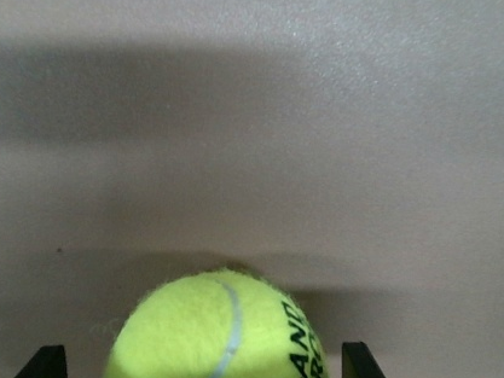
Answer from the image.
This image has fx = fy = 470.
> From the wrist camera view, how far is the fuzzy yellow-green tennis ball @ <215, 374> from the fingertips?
The fuzzy yellow-green tennis ball @ <215, 374> is 5.5 cm away.
